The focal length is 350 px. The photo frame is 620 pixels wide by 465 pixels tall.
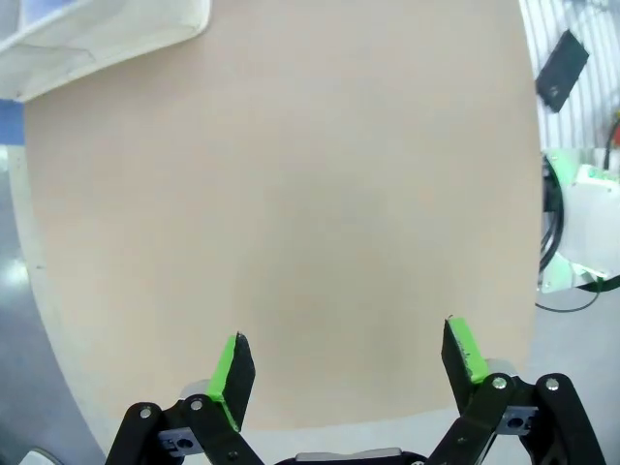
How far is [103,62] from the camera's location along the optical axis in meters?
0.29

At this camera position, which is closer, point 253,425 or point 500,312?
point 500,312

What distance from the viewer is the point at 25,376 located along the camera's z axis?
147.7 cm

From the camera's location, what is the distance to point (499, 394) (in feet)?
0.27

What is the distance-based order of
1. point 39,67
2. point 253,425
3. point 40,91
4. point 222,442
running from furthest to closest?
point 253,425 → point 40,91 → point 39,67 → point 222,442

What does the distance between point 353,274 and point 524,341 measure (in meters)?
0.25

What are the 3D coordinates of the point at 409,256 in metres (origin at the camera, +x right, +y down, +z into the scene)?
(0.102, 0.019, 0.348)

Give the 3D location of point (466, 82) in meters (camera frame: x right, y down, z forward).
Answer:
(0.159, -0.156, 0.306)

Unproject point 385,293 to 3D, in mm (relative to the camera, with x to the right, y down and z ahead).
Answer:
(79, 58, 358)

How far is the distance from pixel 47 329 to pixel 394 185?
71.81 inches

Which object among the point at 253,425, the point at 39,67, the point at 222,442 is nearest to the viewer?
the point at 222,442

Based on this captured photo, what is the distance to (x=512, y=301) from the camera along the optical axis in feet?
1.18

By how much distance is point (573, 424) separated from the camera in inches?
2.47

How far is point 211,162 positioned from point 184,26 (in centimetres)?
13.6

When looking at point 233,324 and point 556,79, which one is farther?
point 556,79

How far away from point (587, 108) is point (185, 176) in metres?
0.62

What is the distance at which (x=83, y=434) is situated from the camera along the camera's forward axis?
5.085 ft

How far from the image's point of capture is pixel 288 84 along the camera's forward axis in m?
0.31

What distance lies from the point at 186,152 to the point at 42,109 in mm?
209

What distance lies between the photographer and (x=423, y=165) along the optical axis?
0.33 metres

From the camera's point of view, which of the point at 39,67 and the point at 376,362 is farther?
the point at 376,362

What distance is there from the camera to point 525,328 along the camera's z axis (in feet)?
1.21

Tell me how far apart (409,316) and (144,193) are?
310 mm
